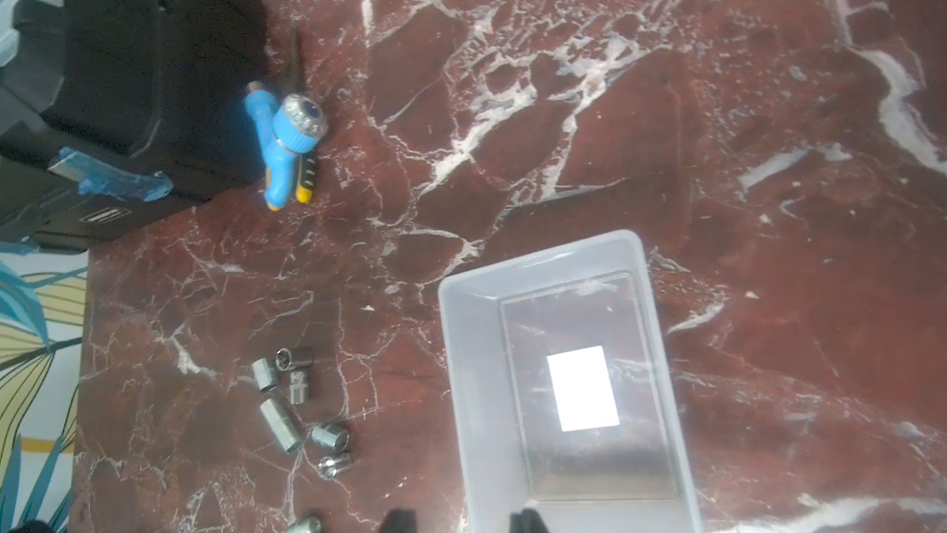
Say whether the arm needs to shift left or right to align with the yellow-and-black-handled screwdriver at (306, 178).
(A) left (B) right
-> A
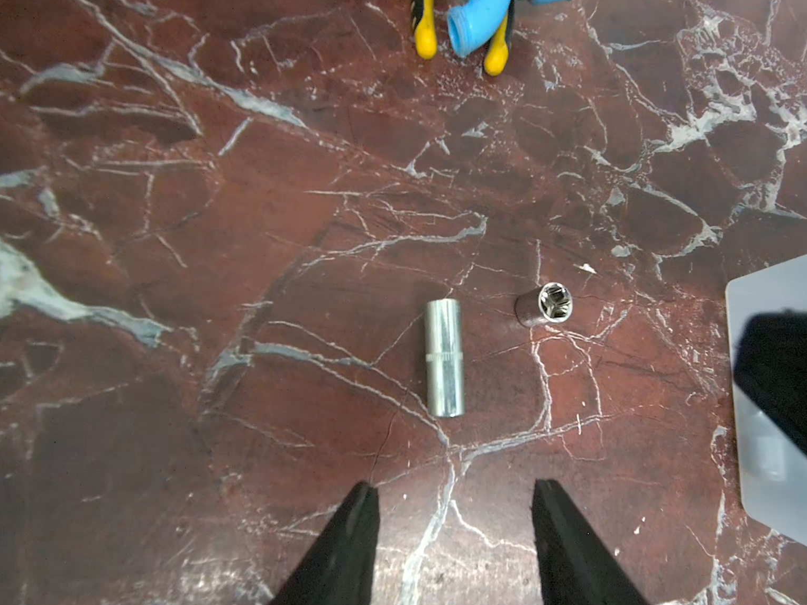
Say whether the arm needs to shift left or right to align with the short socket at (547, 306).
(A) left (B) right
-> B
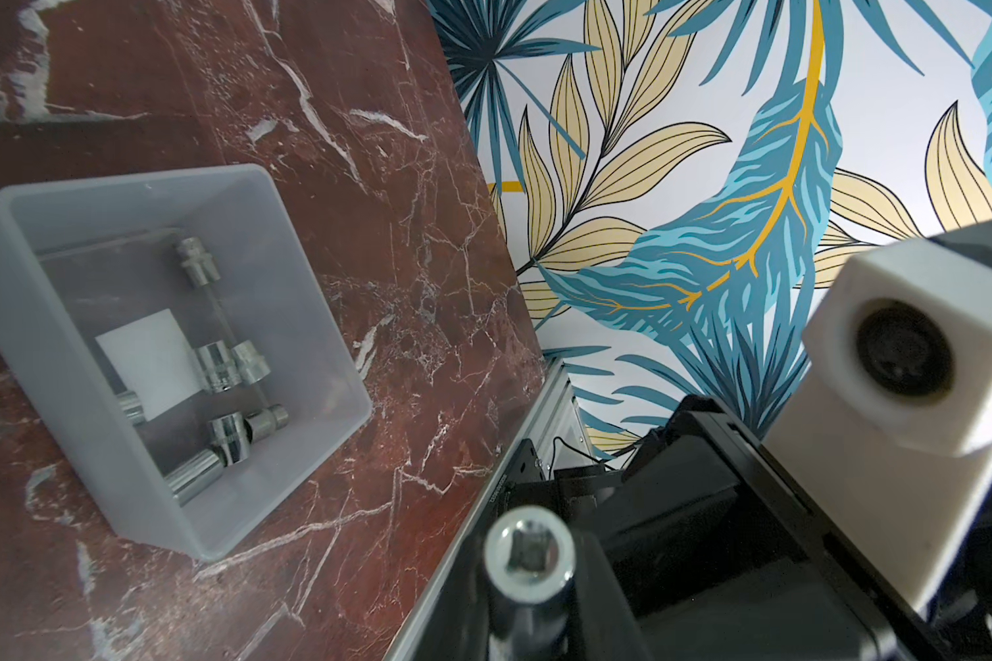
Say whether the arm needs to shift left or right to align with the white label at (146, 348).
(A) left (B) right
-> A
